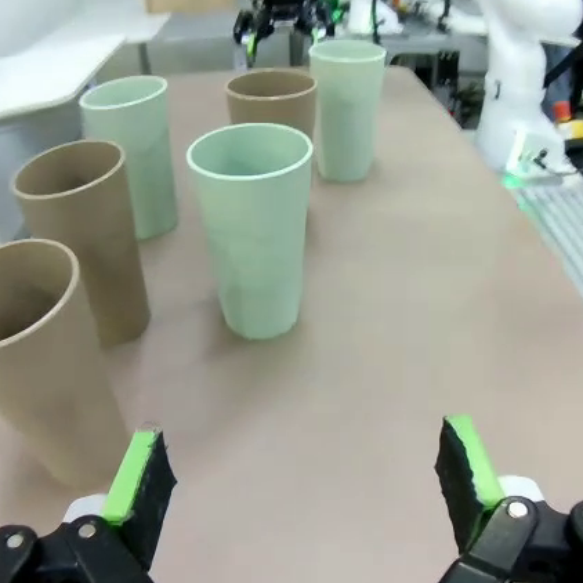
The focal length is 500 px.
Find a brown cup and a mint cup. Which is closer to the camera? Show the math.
Brown cup: at (20, 352), depth ≈ 21.9 cm
Mint cup: at (261, 236), depth ≈ 34.2 cm
Compare the depths: 21.9 < 34.2
Closer: brown cup
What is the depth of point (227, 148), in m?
0.378
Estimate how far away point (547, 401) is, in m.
0.347
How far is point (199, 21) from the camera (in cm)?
194.9
